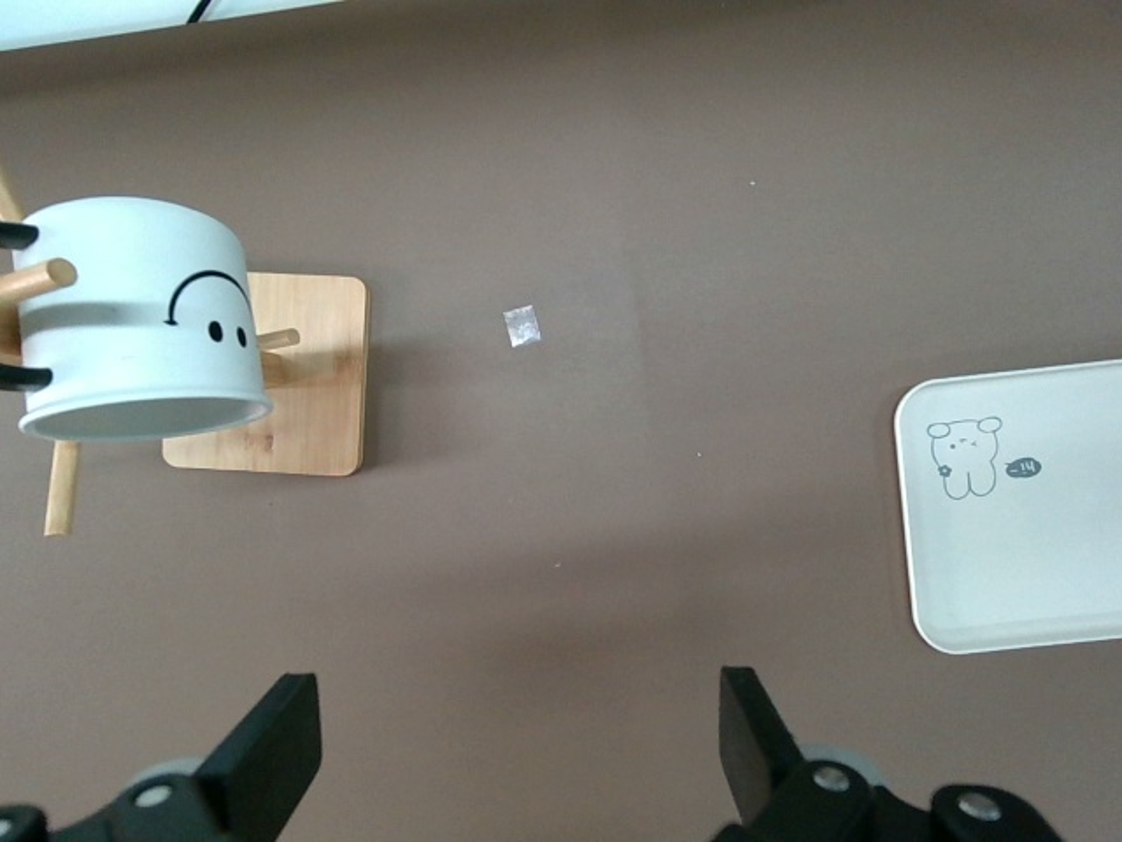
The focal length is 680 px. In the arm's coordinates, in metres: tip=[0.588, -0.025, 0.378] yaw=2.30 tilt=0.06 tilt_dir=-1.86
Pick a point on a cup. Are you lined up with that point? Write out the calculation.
Cup: at (139, 320)
Where the gripper would land: (571, 490)
Error right in the image ~ -0.161 m
Error up in the image ~ 0.105 m
Image right, in the arm's axes = (cos(yaw), sin(yaw)) = (cos(2.30), sin(2.30)) = (-0.666, 0.746)
Image up, in the arm's axes = (-sin(yaw), cos(yaw)) = (-0.746, -0.666)
Move = error right * image right + error up * image up = -0.161 * (-0.666, 0.746) + 0.105 * (-0.746, -0.666) = (0.029, -0.190) m
Goal = tip + move = (0.588, -0.025) + (0.029, -0.190) = (0.617, -0.215) m
Length of the move = sqrt(0.029**2 + (-0.190)**2) = 0.192 m
Lined up (within 0.02 m)? 0.192 >= 0.02, so no
